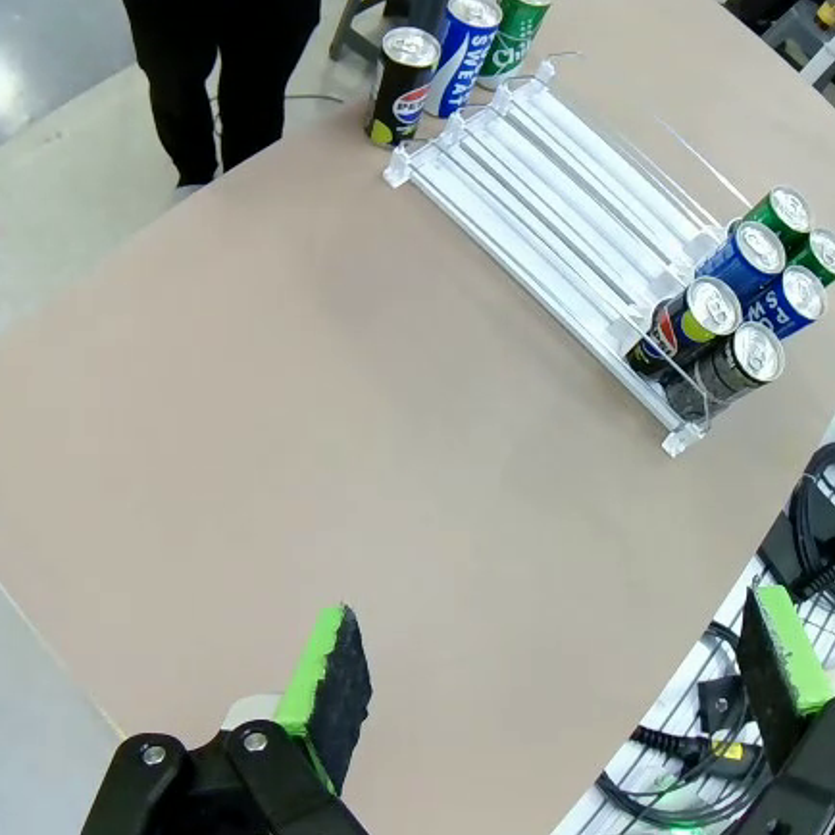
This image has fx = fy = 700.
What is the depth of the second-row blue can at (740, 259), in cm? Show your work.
Physical size ≈ 5.3 cm
Opposite edges: (723, 242), (767, 286)
Size in the image = √((767 − 723)² + (286 − 242)²) = 62 px
Distance = focal length × physical size ÷ size in the image = 700 × 5.3 ÷ 62 = 59.8 cm
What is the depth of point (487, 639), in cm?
52.5
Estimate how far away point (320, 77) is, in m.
1.746
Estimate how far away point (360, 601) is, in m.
0.504
